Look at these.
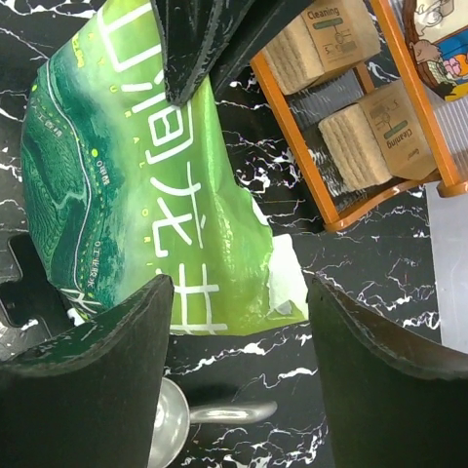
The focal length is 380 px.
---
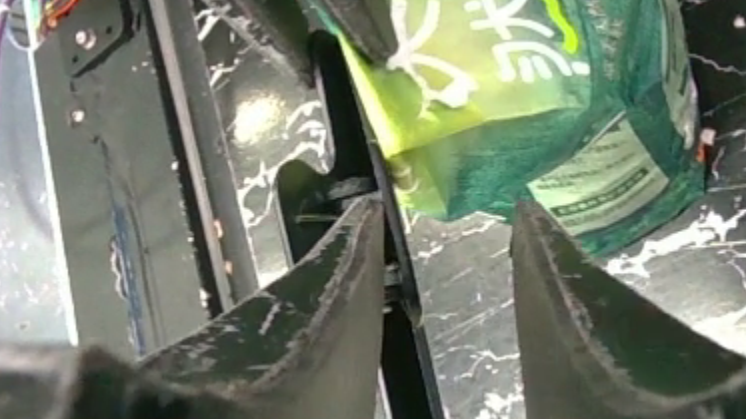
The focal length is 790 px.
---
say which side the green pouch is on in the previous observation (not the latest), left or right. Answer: left
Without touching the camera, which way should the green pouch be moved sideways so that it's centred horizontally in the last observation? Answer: left
